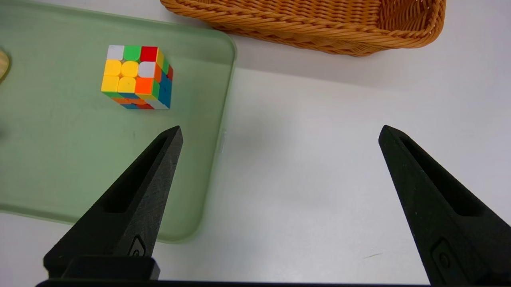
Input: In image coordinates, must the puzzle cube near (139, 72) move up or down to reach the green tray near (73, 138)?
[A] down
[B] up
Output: [A]
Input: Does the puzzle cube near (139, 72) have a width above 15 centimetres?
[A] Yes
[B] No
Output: [B]
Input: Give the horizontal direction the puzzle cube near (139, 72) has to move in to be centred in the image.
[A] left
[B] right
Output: [B]
